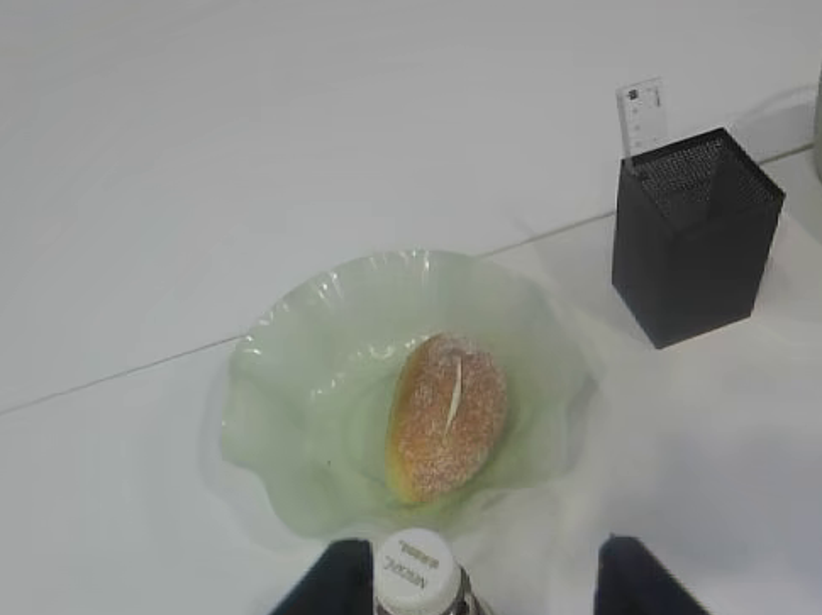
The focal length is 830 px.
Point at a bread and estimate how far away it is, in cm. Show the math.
Location: (441, 417)
Endpoints: (431, 501), (463, 340)
Size in pixels = √((463 − 431)² + (501 − 340)²) = 164 px
Physical size ≈ 9.8 cm
Distance = focal length × physical size / size in pixels = 830 × 9.8 / 164 = 49.6 cm
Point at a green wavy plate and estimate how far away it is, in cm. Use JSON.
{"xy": [288, 424], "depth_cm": 52.3}
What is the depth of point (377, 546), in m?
0.488
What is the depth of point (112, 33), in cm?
87.2
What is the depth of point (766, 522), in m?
0.477
